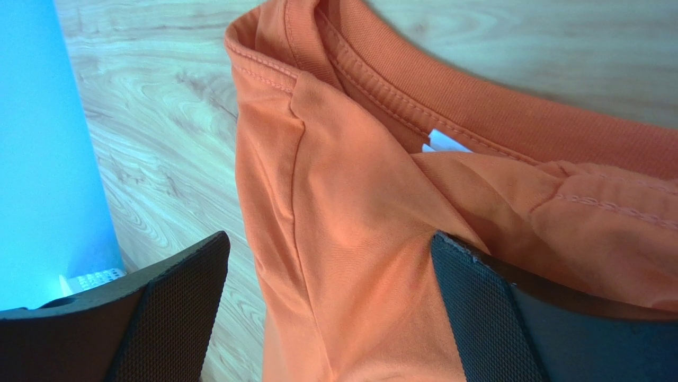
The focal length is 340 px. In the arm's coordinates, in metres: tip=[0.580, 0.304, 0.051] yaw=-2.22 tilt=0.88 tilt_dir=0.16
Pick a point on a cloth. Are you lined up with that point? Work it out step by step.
Cloth: pixel (556, 198)
Going straight down, the gripper lands at: (337, 227)
Error right in the image ≈ 0.077 m
Error up in the image ≈ 0.029 m
Image right, in the arm's axes = (cos(yaw), sin(yaw)) = (cos(-2.22), sin(-2.22)) = (-0.605, -0.797)
Image up, in the arm's axes = (-sin(yaw), cos(yaw)) = (0.797, -0.605)
Move = error right × image right + error up × image up = 0.077 × (-0.605, -0.797) + 0.029 × (0.797, -0.605) = (-0.023, -0.079) m
Goal = tip + move = (0.580, 0.304) + (-0.023, -0.079) = (0.557, 0.225) m
Length of the move = √((-0.023)² + (-0.079)²) = 0.082 m
Lined up (within 0.02 m)? 0.082 ≥ 0.02, so no
